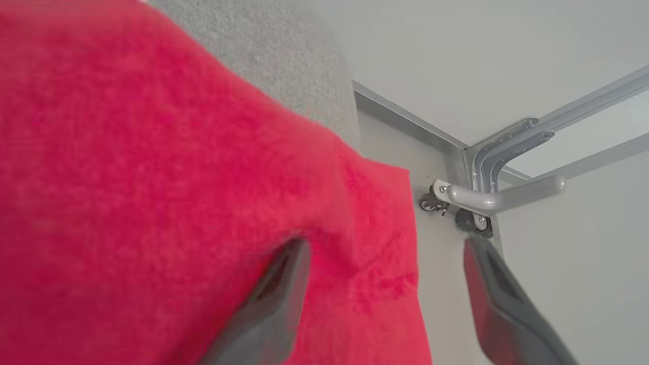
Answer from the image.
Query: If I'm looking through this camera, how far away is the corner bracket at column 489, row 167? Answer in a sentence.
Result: The camera sees the corner bracket at column 489, row 167 at a depth of 0.811 m.
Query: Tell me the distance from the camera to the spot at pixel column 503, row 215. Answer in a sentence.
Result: The scene depth at the spot at pixel column 503, row 215 is 0.746 m.
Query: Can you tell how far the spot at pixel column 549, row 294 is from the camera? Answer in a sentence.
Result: Measured from the camera, the spot at pixel column 549, row 294 is 0.609 m away.
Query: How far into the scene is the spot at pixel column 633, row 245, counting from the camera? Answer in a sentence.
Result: Measured from the camera, the spot at pixel column 633, row 245 is 0.522 m away.
